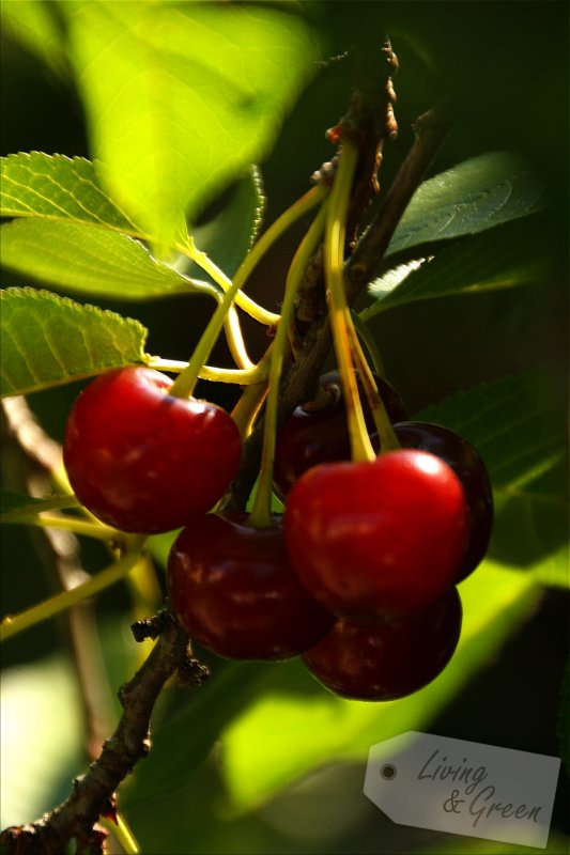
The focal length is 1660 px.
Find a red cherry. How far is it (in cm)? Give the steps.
Position in the image: (376, 532)
Opposite edges: (291, 556), (466, 509)
Size in the image = √((466 − 291)² + (556 − 509)²) = 181 px
True size ≈ 2.0 cm
Depth = focal length × true size / size in the image = 1660 × 2.0 / 181 = 18.3 cm
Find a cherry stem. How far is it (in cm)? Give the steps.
Position in the image: (277, 367)
Opposite edges: (255, 527), (325, 200)
Size in the image = √((325 − 255)² + (527 − 200)²) = 334 px
True size ≈ 4.2 cm
Depth = focal length × true size / size in the image = 1660 × 4.2 / 334 = 20.9 cm
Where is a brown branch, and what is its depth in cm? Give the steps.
Position in the image: (355, 284)
Opposite edges: (227, 509), (448, 105)
Size in the image = √((448 − 227)² + (509 − 105)²) = 460 px
True size ≈ 5.9 cm
Depth = focal length × true size / size in the image = 1660 × 5.9 / 460 = 21.3 cm
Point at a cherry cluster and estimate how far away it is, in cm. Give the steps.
Position in the image: (308, 554)
Opposite edges: (67, 432), (459, 599)
Size in the image = √((459 − 67)² + (599 − 432)²) = 426 px
True size ≈ 5.2 cm
Depth = focal length × true size / size in the image = 1660 × 5.2 / 426 = 20.3 cm
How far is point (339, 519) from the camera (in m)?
0.185
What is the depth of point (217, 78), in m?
0.142
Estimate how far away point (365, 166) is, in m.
0.212
